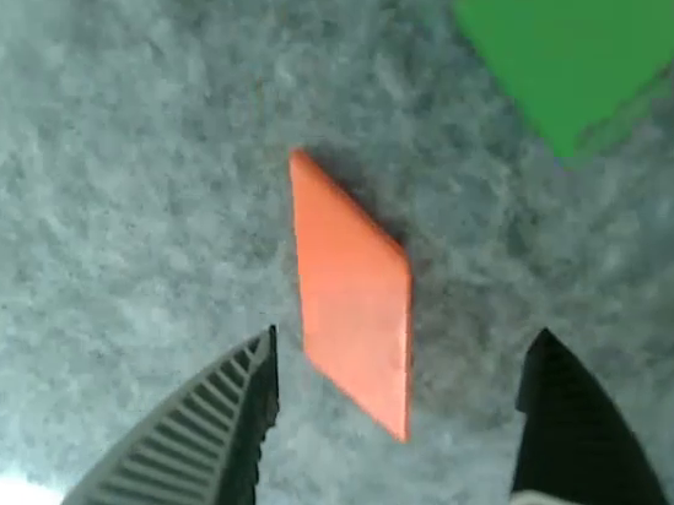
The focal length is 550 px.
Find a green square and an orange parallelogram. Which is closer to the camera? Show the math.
Green square: at (576, 47), depth ≈ 11.3 cm
Orange parallelogram: at (352, 299), depth ≈ 13.6 cm
Compare the depths: 11.3 < 13.6
Closer: green square
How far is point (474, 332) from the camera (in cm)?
14.8
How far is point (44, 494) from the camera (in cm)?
16.4
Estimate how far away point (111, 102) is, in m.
0.122
